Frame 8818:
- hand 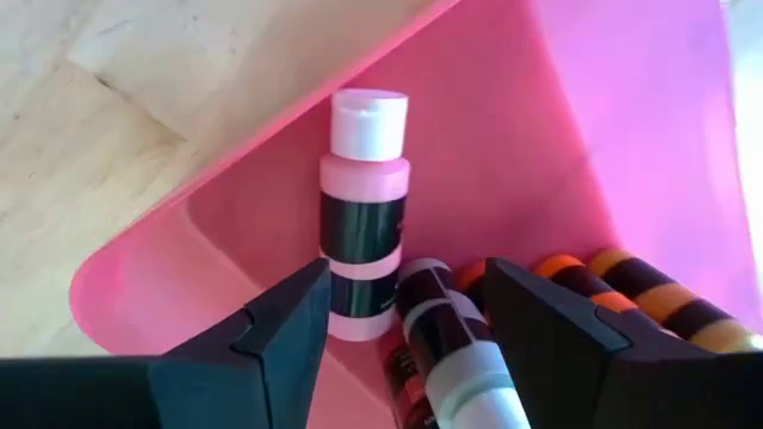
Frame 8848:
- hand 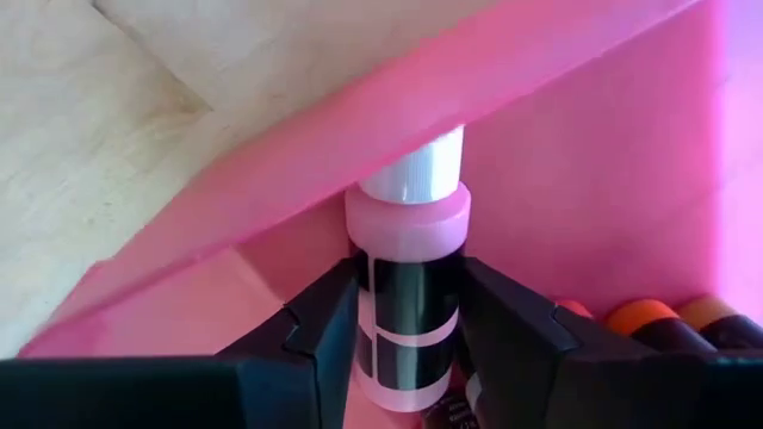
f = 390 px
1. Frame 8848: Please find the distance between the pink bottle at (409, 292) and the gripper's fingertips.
The gap is 1.5 cm.
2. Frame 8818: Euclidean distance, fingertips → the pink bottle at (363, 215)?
It's 3.9 cm.
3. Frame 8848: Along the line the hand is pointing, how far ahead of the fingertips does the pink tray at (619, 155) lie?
3.1 cm in the pointing direction.
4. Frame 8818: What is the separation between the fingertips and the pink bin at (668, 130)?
It measures 17.5 cm.
